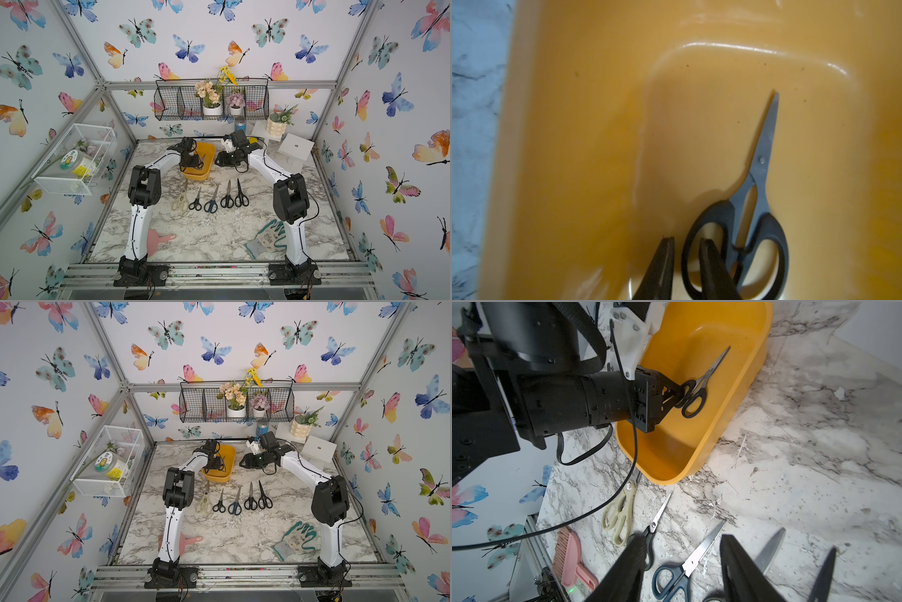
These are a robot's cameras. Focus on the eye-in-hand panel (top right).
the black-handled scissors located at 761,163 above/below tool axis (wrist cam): up 3.6 centimetres
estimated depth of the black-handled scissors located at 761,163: 10.0 centimetres
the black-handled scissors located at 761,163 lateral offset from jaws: right 4.4 centimetres
